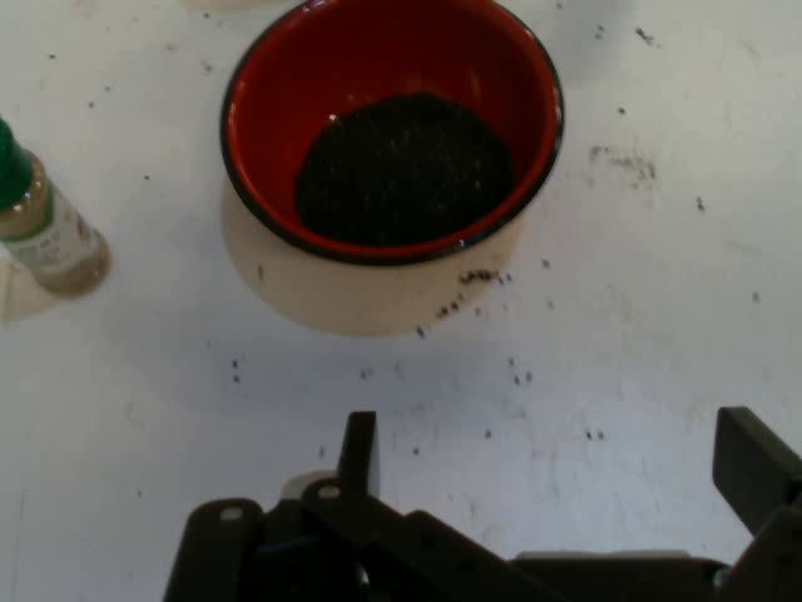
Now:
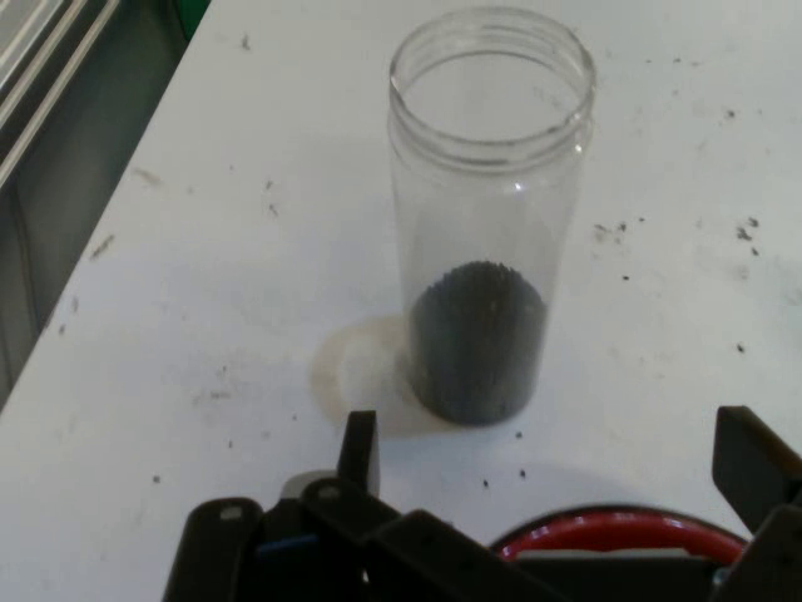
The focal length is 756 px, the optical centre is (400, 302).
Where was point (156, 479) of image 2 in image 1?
[54, 57]
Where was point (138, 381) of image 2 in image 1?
out of view
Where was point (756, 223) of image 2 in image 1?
out of view
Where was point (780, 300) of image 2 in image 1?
out of view
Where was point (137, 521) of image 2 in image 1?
[43, 84]
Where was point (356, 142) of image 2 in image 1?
out of view
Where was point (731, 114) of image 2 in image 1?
out of view
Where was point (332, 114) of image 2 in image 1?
out of view
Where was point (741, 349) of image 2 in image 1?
out of view
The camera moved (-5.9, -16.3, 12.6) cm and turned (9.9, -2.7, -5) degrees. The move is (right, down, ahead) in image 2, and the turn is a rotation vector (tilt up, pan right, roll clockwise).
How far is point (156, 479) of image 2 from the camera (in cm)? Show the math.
Match in image 1: (54, 57)
Lens distortion: small
Corrected for the turn = (54, 57) rotated by (-9.9, 2.7, 5) degrees = (125, 173)
Shift in y = 173 - 479 = -306 px
Pixels from centre = 173 - 302 = -129 px
Depth = (focal length · move down - pixels from centre · move ahead) / shift = (756 · (-16.3) - (-129) · 12.6) / (-306) = (-12322.8 - (-1625.4)) / (-306) = -10697.4 / (-306) = 35.0 cm
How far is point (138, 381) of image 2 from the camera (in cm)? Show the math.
Match in image 1: out of view, so can't triangulate
Estimated depth ≈ 38.4 cm
